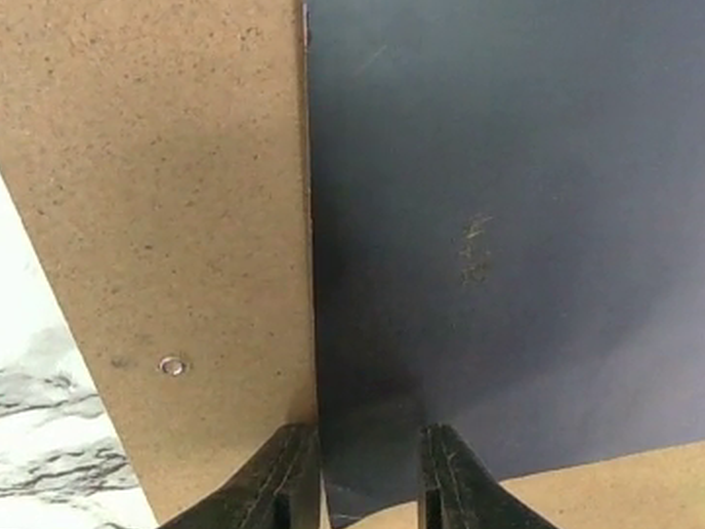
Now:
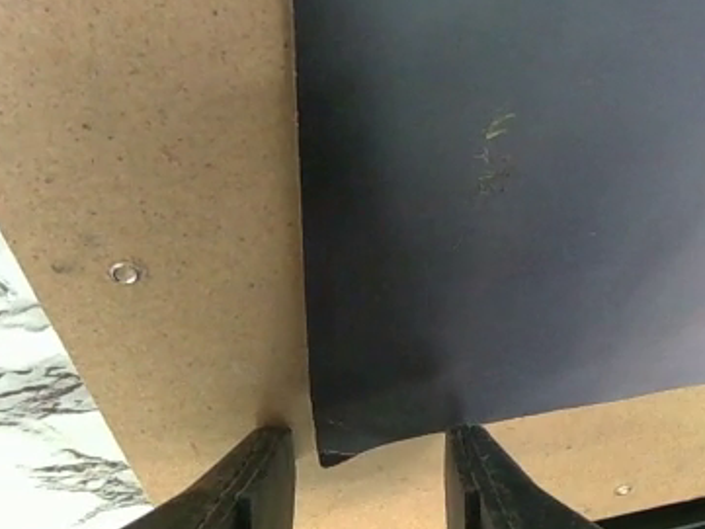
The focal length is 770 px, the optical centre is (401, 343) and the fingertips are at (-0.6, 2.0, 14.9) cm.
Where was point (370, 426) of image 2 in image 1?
[375, 491]
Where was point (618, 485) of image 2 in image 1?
out of view
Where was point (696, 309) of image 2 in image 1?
[661, 380]
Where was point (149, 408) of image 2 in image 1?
[185, 486]
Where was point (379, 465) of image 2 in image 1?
out of view
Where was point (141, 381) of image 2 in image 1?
[180, 461]
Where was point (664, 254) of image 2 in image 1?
[630, 334]
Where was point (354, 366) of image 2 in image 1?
[358, 433]
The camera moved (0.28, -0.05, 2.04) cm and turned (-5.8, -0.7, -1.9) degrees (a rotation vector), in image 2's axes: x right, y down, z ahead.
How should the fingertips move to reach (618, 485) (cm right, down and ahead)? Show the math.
Match in image 1: out of view, so can't triangulate
Estimated depth ≈ 19.7 cm
Right of the camera = (x - centre x) × depth / focal length = (618 - 401) × 19.7 / 770 = 5.6 cm
Down from the camera = (y - centre y) × depth / focal length = (485 - 343) × 19.7 / 770 = 3.6 cm
From the fingertips = (right, down, depth) - fingertips = (5.6, 3.6, 19.7) - (-0.6, 2.0, 14.9) = (6.2, 1.6, 4.8) cm
Is that point where the fingertips would close? no
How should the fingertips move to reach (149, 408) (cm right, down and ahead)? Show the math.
Match in image 1: (185, 486)
Lens distortion: small
Without the rotation = (185, 486) rotated by (5.8, 0.7, 1.9) degrees = (195, 399)
Shift in x = 195 - 149 = 46 px
Pixels from centre = 195 - 401 = -206 px
Depth = (focal length × move right - pixels from centre × move ahead) / shift = (770 × 0.28 - (-206) × 2.04) / 46 = (215.6 - (-420.24)) / 46 = 635.84 / 46 = 13.8 cm
Right of the camera = (x - centre x) × depth / focal length = (149 - 401) × 13.8 / 770 = -4.5 cm
Down from the camera = (y - centre y) × depth / focal length = (408 - 343) × 13.8 / 770 = 1.2 cm
From the fingertips = (right, down, depth) - fingertips = (-4.5, 1.2, 13.8) - (-0.6, 2.0, 14.9) = (-3.9, -0.8, -1.1) cm
Is that point where the fingertips would close? maybe
